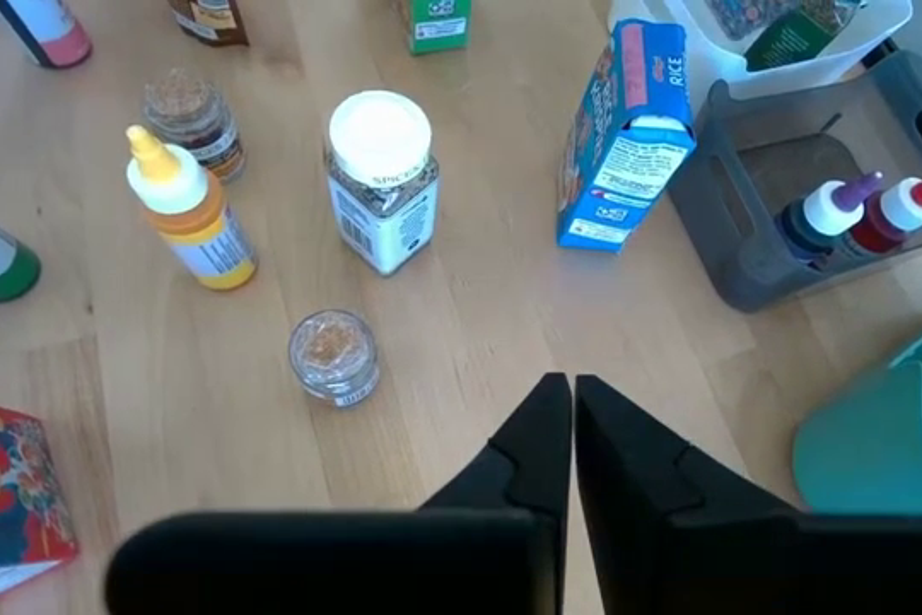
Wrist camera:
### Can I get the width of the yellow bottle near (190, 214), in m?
Around 0.033 m across.

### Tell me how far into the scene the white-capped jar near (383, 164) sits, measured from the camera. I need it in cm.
Roughly 24.2 cm.

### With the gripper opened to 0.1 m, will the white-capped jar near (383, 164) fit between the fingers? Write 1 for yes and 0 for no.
1

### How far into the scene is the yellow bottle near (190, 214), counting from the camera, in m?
0.244 m from the camera.

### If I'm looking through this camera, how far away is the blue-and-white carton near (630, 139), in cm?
Around 26.3 cm.

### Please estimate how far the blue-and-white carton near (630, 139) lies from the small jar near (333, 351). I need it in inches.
I get 6.8 in.

